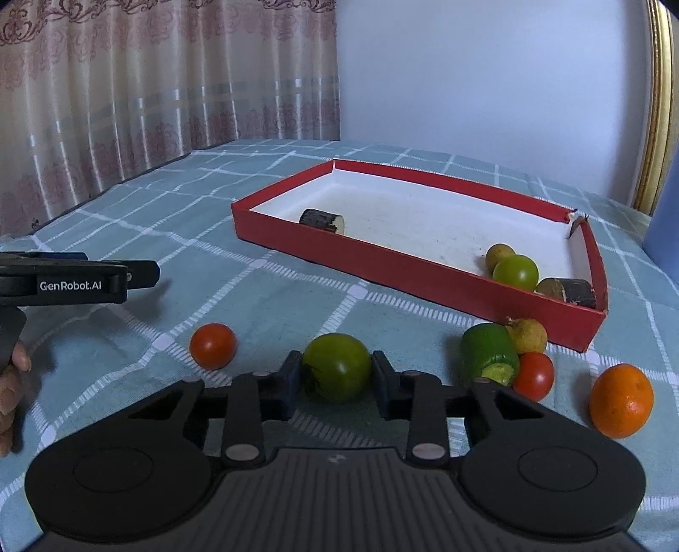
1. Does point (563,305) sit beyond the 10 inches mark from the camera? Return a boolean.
False
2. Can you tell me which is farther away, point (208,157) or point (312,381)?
Point (208,157).
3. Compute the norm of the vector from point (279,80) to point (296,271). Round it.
About 45 inches.
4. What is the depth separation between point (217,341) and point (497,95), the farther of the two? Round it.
About 25 inches.
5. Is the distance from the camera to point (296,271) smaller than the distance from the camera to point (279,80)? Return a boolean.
True
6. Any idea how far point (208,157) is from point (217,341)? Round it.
About 22 inches.
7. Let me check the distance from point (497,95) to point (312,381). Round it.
About 42 inches.
